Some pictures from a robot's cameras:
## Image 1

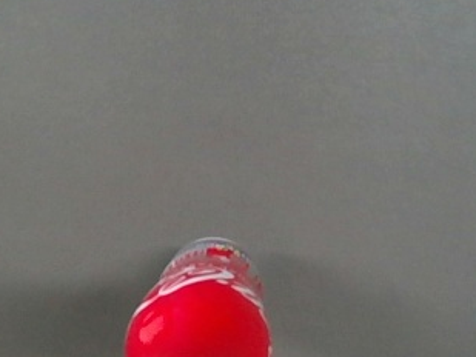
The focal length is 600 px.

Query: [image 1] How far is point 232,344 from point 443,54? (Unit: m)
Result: 0.242 metres.
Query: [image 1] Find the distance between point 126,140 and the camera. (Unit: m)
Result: 0.361 metres.
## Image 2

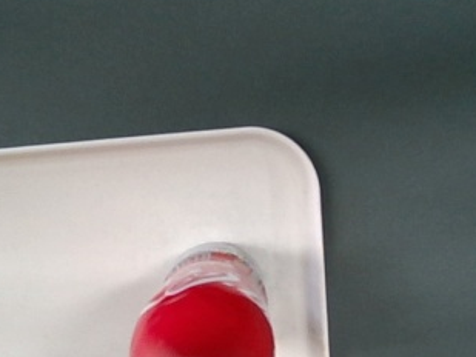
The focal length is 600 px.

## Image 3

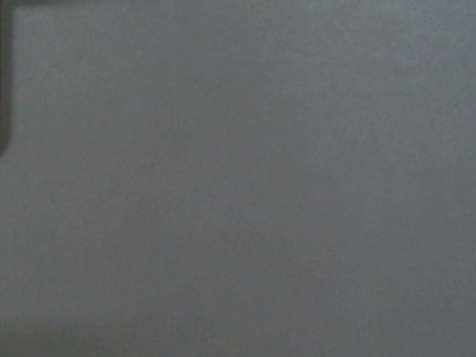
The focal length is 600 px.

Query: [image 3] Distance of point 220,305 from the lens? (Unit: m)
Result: 0.561 metres.
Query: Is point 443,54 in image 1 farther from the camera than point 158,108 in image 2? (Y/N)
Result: Y.
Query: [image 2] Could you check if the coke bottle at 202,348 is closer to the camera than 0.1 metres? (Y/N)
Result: N.
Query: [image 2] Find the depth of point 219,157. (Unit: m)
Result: 0.311 metres.
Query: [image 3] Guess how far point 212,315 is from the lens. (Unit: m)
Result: 0.561 metres.
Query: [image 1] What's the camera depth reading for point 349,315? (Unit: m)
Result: 0.365 metres.
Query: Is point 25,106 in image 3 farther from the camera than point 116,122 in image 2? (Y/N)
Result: Y.
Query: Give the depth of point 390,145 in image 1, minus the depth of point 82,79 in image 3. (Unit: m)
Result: -0.183 metres.
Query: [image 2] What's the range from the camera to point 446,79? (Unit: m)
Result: 0.315 metres.
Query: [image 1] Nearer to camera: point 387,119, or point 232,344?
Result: Point 232,344.
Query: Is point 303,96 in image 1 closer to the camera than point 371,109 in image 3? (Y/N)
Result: Y.
